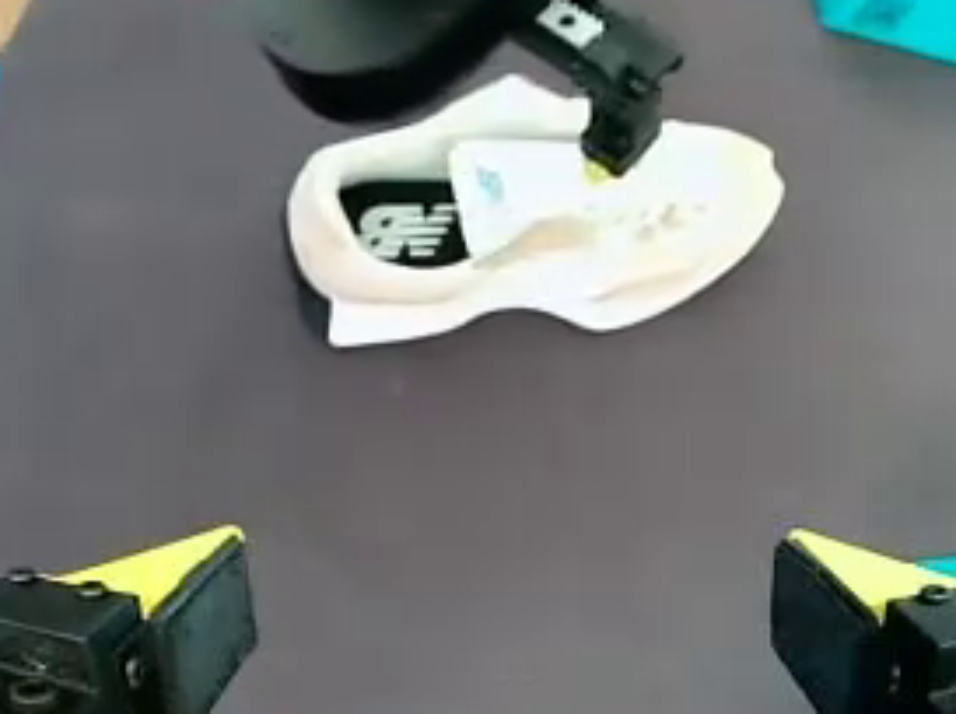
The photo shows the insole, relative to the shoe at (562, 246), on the left.
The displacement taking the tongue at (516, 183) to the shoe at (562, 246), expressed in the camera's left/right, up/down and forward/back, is 2.3 cm to the right, 3.2 cm down and 0.2 cm forward.
